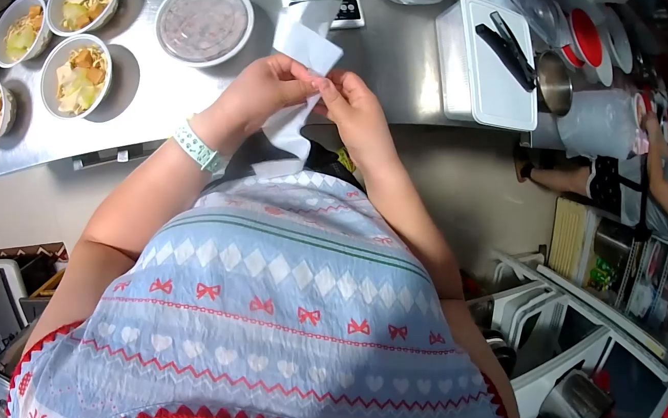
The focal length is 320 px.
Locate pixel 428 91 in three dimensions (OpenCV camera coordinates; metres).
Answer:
(0.211, -0.248, 0.623)

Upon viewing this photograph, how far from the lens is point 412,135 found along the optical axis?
55.81 inches

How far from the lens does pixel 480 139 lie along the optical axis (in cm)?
158.4

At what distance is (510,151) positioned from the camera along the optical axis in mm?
1682

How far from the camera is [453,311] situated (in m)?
0.345

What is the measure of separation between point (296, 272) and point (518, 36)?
62.9cm

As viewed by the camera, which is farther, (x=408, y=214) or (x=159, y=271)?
(x=408, y=214)

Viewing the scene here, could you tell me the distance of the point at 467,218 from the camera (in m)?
1.721

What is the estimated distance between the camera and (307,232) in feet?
0.873

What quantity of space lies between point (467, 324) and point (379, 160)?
0.721ft

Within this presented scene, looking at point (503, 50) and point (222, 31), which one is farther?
point (503, 50)

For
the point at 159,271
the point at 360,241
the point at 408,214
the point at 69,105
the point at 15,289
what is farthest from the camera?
the point at 15,289

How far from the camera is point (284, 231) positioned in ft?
0.842

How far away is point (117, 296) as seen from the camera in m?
0.182

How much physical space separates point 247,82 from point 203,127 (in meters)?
0.072

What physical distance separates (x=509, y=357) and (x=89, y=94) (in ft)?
5.003

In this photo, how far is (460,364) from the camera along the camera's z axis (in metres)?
0.218

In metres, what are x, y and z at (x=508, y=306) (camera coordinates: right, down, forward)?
(0.811, 0.414, 1.217)

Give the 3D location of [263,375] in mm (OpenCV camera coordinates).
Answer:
(-40, 104, 174)

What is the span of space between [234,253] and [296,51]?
22.5cm

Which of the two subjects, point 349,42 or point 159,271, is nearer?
point 159,271

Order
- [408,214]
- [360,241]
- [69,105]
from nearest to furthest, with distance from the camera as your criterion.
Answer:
[360,241] < [408,214] < [69,105]

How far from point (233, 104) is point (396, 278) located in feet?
0.771
